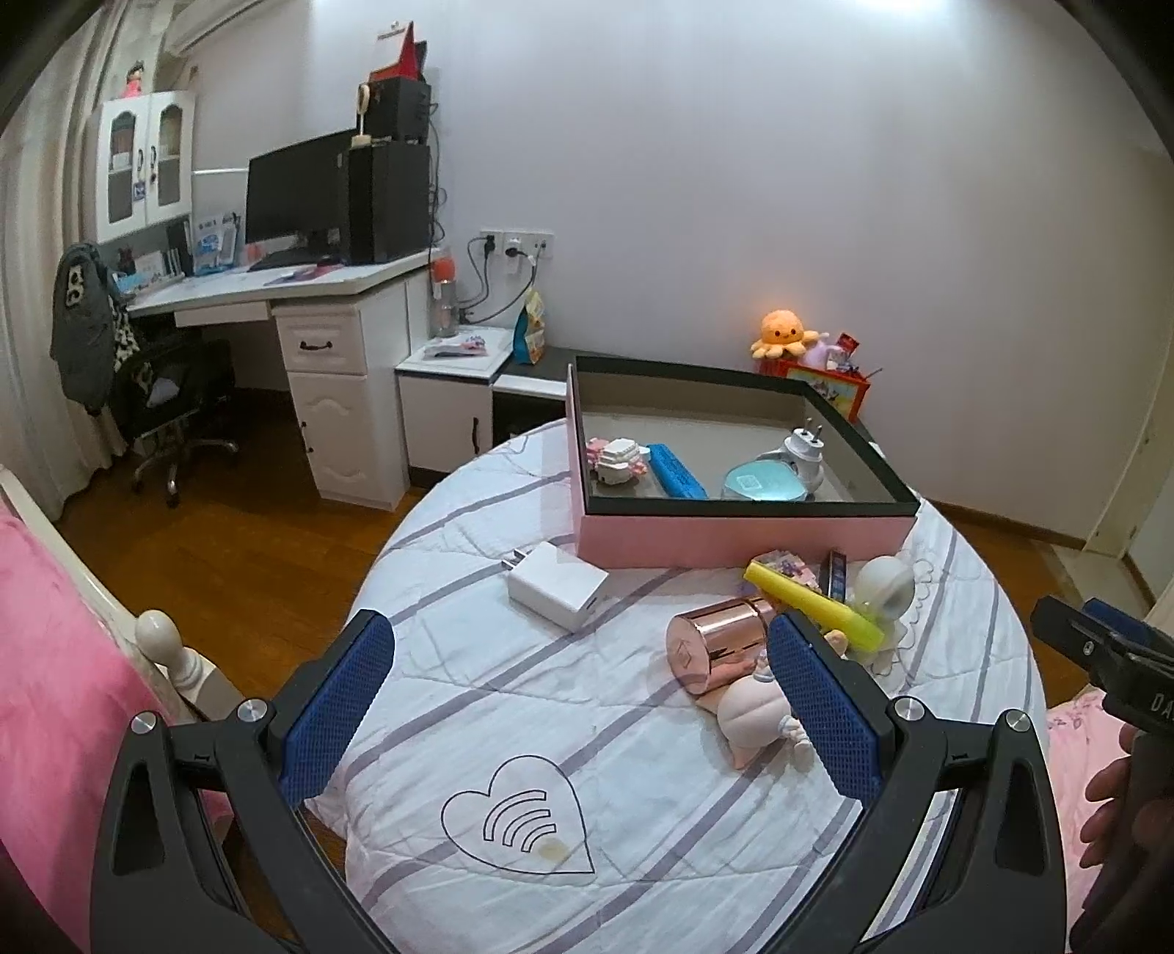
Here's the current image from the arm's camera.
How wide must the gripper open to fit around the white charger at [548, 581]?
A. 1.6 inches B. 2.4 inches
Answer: A
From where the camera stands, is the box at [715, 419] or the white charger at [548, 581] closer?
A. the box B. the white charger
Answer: B
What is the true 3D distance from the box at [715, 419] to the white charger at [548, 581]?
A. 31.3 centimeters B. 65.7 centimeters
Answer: A
